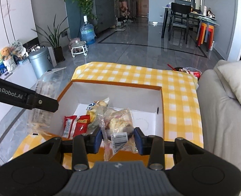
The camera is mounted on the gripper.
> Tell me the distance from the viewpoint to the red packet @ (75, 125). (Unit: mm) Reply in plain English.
346 millimetres, roughly.
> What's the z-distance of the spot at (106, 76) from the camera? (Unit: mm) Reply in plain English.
It's 619 millimetres away.
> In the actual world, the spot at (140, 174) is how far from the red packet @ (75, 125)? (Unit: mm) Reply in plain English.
My estimate is 329 millimetres.
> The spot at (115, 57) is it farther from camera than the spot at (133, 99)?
Yes.
